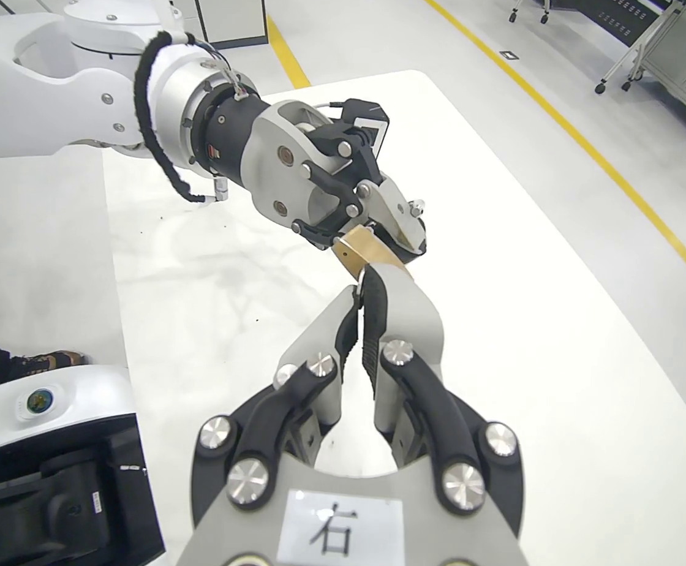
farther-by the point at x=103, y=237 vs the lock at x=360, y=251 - 1124mm
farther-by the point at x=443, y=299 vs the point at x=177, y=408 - 69mm
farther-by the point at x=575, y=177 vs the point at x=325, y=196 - 1423mm
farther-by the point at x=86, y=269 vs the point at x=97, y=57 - 1035mm
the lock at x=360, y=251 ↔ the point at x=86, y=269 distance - 1539mm
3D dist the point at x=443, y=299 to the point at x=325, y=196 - 245mm
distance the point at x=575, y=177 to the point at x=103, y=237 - 2478mm
